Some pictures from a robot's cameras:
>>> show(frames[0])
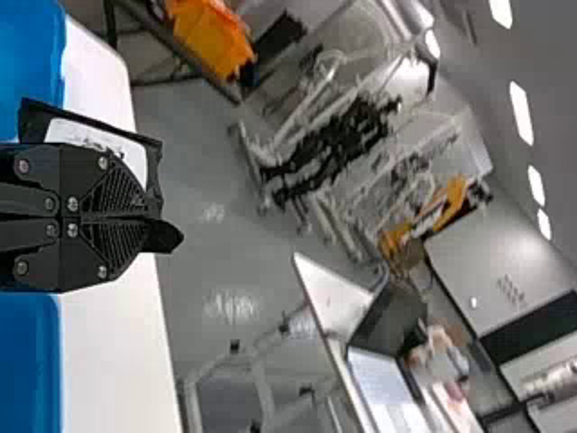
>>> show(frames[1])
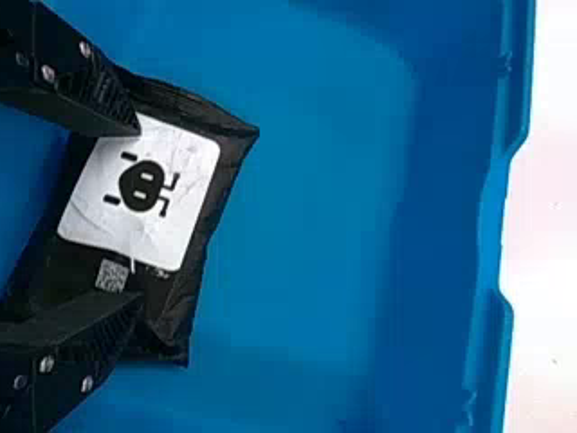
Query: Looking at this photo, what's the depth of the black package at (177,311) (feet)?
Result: 0.6 ft.
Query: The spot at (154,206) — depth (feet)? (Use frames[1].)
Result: 0.6 ft.
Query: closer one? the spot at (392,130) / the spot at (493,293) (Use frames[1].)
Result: The spot at (493,293).
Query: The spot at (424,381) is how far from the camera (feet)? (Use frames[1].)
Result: 0.6 ft.
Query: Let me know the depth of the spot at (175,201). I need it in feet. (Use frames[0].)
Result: 7.4 ft.
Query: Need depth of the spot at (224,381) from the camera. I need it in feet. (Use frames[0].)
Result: 5.5 ft.
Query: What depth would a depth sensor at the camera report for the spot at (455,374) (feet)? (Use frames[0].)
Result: 4.3 ft.
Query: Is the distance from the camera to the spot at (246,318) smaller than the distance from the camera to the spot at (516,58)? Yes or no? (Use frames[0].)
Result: Yes.
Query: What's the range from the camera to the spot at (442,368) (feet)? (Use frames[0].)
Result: 4.4 ft.
